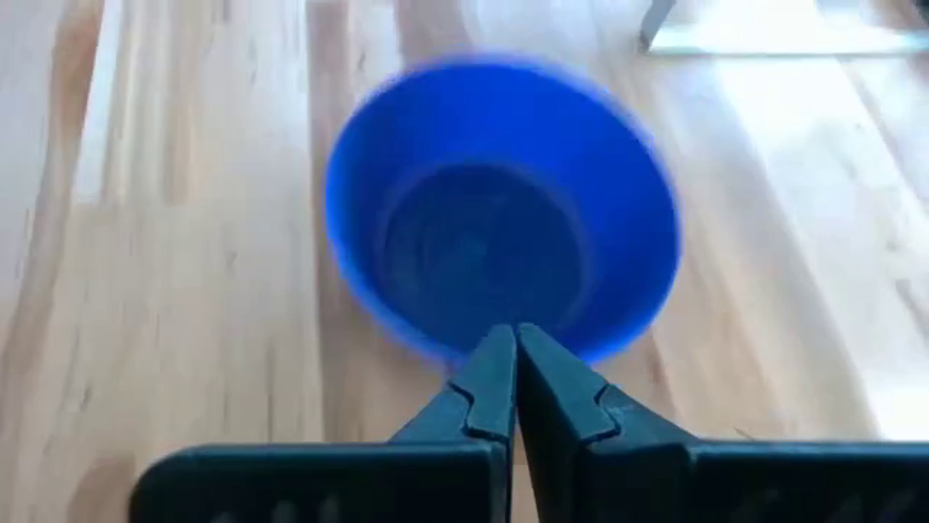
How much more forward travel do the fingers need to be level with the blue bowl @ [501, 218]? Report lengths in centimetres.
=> Roughly 9.4 centimetres ahead of the tips.
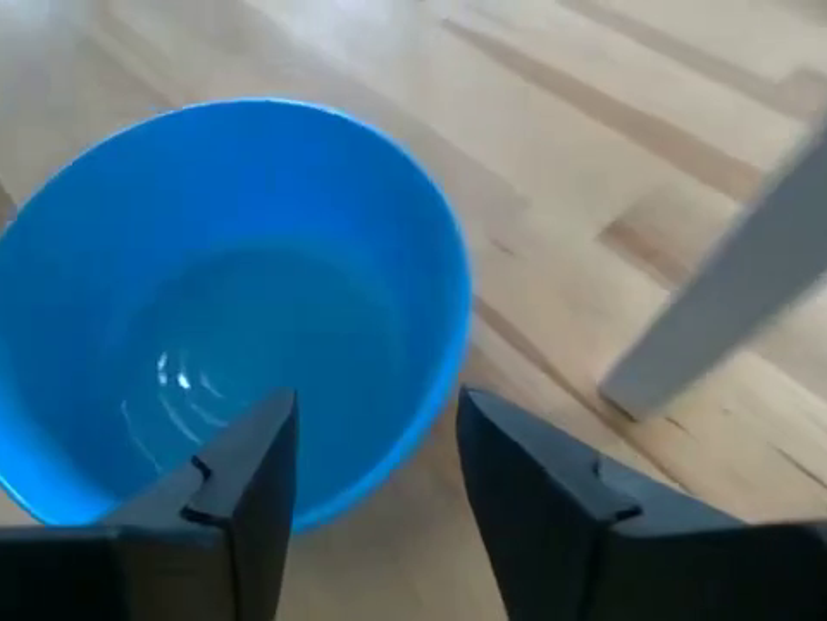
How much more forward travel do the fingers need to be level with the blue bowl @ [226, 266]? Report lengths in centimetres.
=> Roughly 7.8 centimetres ahead of the tips.
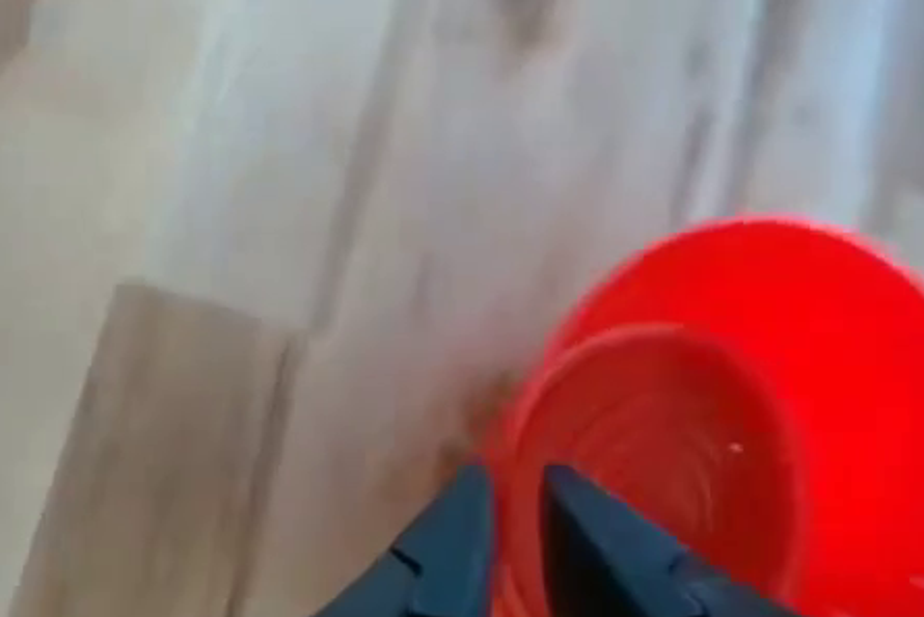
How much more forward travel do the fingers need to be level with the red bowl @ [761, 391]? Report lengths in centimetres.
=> Roughly 4.4 centimetres ahead of the tips.
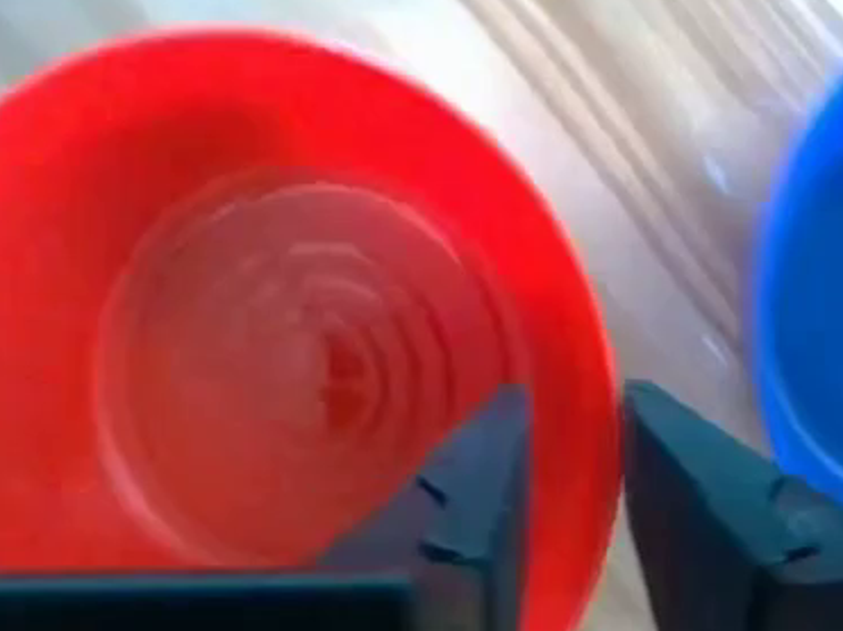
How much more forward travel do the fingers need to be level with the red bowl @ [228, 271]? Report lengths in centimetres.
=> Roughly 4.4 centimetres ahead of the tips.
